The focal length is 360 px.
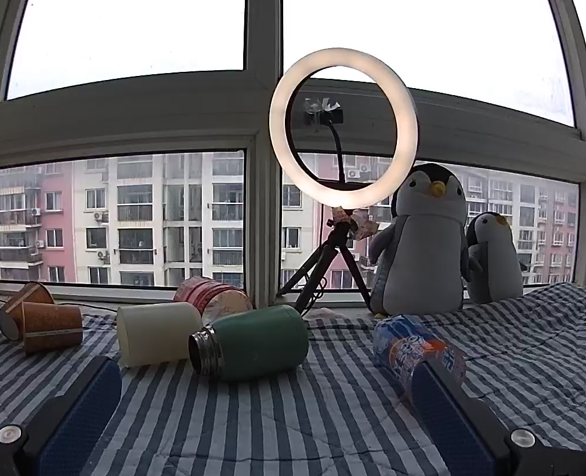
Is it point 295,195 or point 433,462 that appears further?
point 295,195

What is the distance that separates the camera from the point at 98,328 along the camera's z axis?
0.484m

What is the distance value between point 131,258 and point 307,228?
0.381 meters

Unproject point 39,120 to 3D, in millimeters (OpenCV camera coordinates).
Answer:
(-534, -262, 598)

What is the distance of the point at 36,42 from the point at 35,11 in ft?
0.344

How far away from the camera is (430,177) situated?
2.052 ft

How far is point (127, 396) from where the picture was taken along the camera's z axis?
309mm

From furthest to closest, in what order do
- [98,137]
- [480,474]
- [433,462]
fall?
[98,137] → [433,462] → [480,474]

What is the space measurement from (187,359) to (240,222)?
362 mm

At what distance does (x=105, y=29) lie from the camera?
61.7 centimetres

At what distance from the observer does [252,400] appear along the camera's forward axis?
0.327 meters

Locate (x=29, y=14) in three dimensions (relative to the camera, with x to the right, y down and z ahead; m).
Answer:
(-0.641, -0.583, 0.586)

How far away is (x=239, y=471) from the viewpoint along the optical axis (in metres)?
0.222

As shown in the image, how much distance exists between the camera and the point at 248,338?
1.200ft

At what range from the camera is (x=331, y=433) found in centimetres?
27.6

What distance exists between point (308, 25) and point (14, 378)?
2.676 ft

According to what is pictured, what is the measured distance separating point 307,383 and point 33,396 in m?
0.299

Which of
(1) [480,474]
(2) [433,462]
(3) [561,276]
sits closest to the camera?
(1) [480,474]

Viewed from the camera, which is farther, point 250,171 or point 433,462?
point 250,171

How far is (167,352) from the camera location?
39.2cm

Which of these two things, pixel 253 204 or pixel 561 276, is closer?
pixel 253 204

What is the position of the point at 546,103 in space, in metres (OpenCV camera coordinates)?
(0.703, -0.377, 0.756)

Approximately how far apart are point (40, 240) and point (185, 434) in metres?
0.677
